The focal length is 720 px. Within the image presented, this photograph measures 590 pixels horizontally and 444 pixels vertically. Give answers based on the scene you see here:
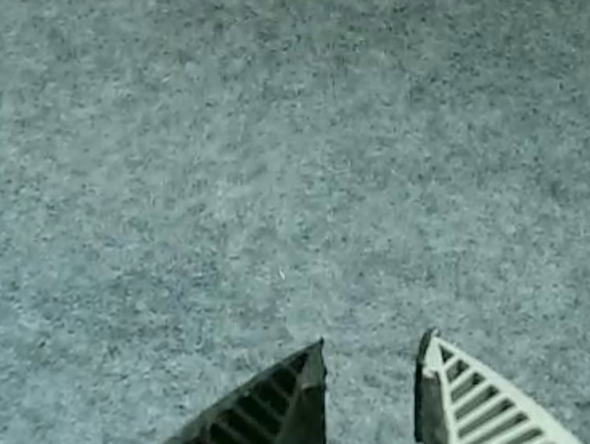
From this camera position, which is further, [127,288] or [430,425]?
[127,288]

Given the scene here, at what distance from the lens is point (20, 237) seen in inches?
8.26

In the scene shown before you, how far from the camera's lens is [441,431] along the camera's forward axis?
0.349 feet

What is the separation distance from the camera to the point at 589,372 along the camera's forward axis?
0.632ft

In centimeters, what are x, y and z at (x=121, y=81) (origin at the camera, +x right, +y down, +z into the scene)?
(-5.2, -4.2, 22.8)

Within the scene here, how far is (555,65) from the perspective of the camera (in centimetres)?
22.9

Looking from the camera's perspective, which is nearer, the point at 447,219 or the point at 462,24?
the point at 447,219

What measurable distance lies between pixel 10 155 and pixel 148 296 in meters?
0.059

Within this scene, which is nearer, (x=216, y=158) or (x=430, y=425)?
(x=430, y=425)

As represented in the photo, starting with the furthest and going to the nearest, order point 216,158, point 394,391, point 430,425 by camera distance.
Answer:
point 216,158 → point 394,391 → point 430,425

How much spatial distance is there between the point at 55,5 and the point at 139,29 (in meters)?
0.027

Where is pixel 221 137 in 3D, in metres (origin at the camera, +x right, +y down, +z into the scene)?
(-0.022, -0.025, 0.220)

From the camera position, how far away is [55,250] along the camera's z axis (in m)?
0.208

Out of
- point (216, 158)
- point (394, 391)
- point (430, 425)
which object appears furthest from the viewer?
point (216, 158)

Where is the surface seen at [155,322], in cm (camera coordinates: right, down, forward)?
(-3.8, 2.7, 20.0)

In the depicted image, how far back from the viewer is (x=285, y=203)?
21.2 centimetres

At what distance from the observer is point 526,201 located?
0.212 meters

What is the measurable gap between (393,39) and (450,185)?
0.174 ft

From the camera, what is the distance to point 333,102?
0.736 ft

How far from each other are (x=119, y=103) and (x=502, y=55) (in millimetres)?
120

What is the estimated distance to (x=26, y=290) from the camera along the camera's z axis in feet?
0.669

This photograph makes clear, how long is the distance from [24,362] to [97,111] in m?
0.076

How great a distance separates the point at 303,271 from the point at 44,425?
0.077 m
